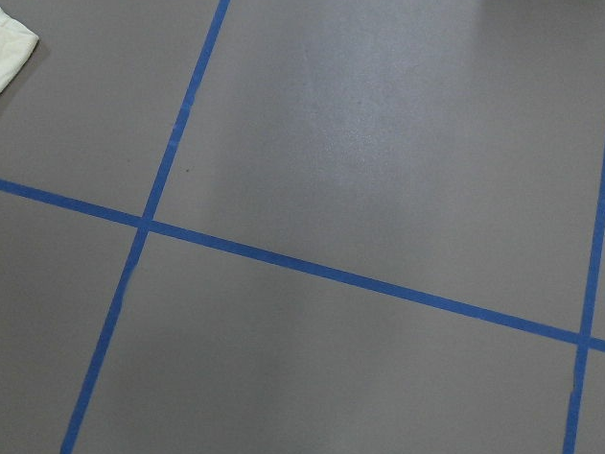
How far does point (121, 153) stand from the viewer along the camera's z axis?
0.41 meters

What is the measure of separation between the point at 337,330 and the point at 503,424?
0.16 meters

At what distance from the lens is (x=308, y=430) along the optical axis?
0.37 meters

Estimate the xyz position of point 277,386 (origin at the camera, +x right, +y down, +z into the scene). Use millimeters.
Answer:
(-21, 133, 372)

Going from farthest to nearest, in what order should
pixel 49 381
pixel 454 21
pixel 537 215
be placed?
pixel 454 21 > pixel 537 215 > pixel 49 381

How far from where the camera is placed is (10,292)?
37.9 centimetres

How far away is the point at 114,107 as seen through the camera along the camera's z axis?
0.41m

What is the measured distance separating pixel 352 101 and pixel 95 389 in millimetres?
340

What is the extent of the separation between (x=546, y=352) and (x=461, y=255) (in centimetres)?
11.0

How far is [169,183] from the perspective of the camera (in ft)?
1.32

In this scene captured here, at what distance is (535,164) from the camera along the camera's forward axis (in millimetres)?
418

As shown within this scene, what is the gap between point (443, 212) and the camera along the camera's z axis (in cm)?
40.6

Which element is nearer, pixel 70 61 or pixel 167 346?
pixel 167 346

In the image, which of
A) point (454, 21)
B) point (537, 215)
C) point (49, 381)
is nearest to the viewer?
point (49, 381)

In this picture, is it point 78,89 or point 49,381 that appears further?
point 78,89

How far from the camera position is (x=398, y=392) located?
0.38 meters

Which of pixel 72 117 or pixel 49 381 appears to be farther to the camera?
pixel 72 117

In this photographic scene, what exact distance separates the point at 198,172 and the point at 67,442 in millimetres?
248

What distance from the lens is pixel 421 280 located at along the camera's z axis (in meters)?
0.39

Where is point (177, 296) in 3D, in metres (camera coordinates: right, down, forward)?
(-0.107, 0.060, 0.383)

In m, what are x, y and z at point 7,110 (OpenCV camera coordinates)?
(-0.273, -0.107, 0.409)

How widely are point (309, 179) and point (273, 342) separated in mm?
148

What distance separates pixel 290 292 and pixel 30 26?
1.178 feet
